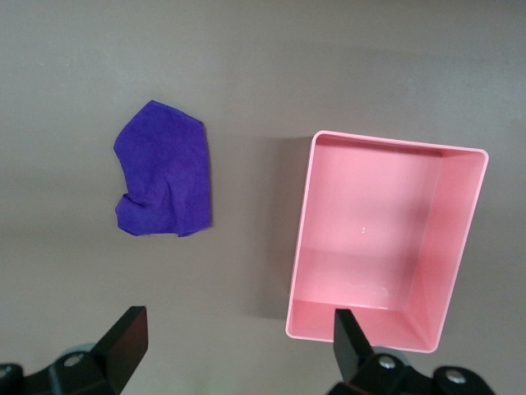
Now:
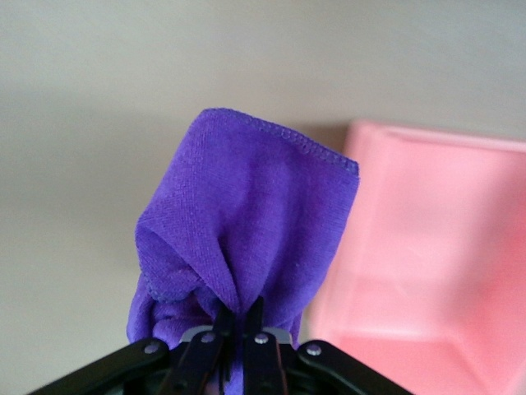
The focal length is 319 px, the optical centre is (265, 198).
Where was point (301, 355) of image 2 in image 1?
on the gripper
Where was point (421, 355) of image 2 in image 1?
[373, 317]
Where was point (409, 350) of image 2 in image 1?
[364, 314]
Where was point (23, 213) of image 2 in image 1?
[88, 194]
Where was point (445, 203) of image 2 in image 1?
[377, 192]
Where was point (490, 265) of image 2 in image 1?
[419, 242]
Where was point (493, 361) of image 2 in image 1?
[425, 317]
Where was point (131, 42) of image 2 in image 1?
[170, 84]
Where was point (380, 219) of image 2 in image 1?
[332, 203]
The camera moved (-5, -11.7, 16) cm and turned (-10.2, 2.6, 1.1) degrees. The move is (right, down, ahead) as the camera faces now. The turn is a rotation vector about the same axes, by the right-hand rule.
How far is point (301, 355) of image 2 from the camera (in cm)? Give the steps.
Same point in image 1: it moves with the camera, so can't triangulate
Depth by eye: about 10.7 cm
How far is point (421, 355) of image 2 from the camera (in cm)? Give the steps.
Same point in image 1: (373, 317)
Lens distortion: small
Corrected for the turn = (373, 317) rotated by (10.2, -2.6, -1.1) degrees = (354, 253)
Parallax in y = 253 - 355 = -102 px
Pixels from centre = 253 - 198 = 55 px
Depth = (focal length * move down - pixels from centre * move ahead) / parallax = (319 * (-11.7) - 55 * 16) / (-102) = (-3732.3 - 880) / (-102) = -4612.3 / (-102) = 45.2 cm
